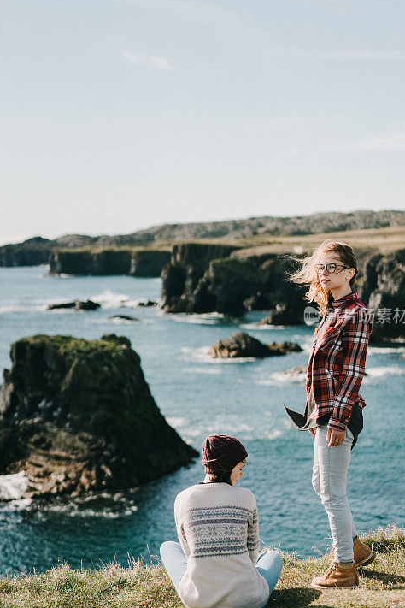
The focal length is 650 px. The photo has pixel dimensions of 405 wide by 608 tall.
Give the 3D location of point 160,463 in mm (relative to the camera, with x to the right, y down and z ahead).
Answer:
(-2076, 7810, 31895)

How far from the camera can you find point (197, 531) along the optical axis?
22.1ft

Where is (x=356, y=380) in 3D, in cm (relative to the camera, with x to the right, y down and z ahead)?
(170, 85, 714)

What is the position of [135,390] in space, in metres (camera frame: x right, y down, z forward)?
(-3.49, 4.50, 33.91)

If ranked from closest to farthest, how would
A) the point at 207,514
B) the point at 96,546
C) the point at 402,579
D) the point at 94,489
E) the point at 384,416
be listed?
the point at 207,514 → the point at 402,579 → the point at 96,546 → the point at 94,489 → the point at 384,416

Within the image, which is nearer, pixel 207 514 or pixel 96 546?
pixel 207 514

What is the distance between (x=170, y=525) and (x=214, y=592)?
19.5 meters

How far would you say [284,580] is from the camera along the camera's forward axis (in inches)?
335

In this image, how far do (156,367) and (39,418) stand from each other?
2975 cm

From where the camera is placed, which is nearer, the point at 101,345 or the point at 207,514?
the point at 207,514

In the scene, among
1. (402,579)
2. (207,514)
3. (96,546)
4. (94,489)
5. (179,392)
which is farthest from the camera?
(179,392)

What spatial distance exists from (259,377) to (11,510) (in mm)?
30751

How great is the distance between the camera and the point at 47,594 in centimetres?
913

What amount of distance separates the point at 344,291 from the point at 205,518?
2998mm

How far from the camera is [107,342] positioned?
3501 centimetres

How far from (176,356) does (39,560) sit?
4495 cm

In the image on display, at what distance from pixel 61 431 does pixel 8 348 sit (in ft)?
156

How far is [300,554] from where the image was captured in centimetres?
2133

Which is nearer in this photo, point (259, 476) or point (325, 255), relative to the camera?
point (325, 255)

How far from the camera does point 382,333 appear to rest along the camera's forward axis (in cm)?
7624

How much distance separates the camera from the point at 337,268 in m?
7.59

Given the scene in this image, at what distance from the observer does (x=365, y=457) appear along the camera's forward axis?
1341 inches

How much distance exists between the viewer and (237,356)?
6519 centimetres
